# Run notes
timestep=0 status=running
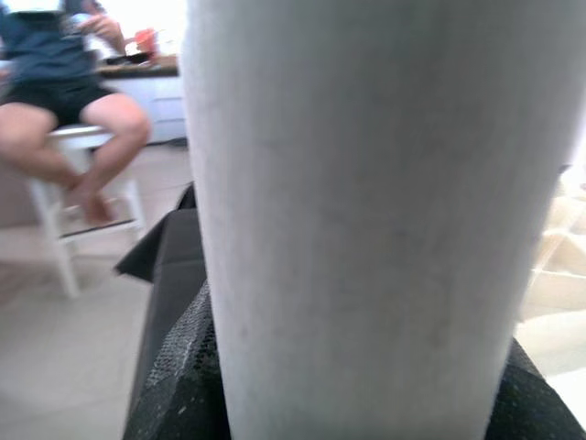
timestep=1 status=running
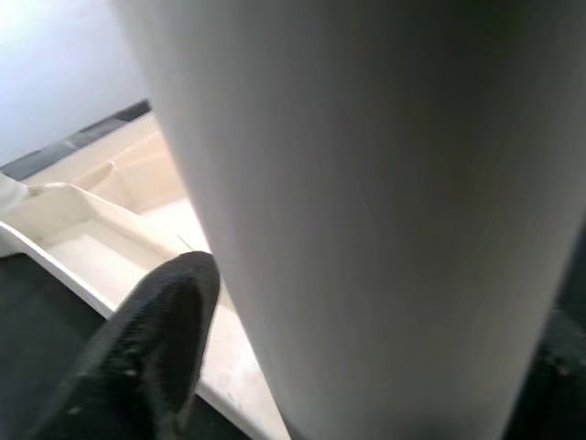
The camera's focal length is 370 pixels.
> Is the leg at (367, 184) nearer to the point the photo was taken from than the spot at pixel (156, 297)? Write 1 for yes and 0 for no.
1
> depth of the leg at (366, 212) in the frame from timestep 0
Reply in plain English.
The distance between the lens and the leg at (366, 212) in the frame from timestep 0 is 4.6 cm.
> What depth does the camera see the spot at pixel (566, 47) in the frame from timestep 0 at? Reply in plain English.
The picture puts the spot at pixel (566, 47) in the frame from timestep 0 at a depth of 4.3 cm.
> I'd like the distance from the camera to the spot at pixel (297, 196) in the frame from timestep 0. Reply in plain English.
The spot at pixel (297, 196) in the frame from timestep 0 lies at roughly 4.7 cm from the camera.
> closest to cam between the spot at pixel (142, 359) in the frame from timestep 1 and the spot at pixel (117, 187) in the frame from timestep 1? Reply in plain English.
Of the spot at pixel (142, 359) in the frame from timestep 1 and the spot at pixel (117, 187) in the frame from timestep 1, the lower depth value goes to the spot at pixel (142, 359) in the frame from timestep 1.
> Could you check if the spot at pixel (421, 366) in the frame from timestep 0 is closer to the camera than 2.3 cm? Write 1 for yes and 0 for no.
0
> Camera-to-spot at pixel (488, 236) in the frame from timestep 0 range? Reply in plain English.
From the lens, the spot at pixel (488, 236) in the frame from timestep 0 is about 4.9 cm away.
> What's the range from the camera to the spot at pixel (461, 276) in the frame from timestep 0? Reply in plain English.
Measured from the camera, the spot at pixel (461, 276) in the frame from timestep 0 is 5.1 cm away.
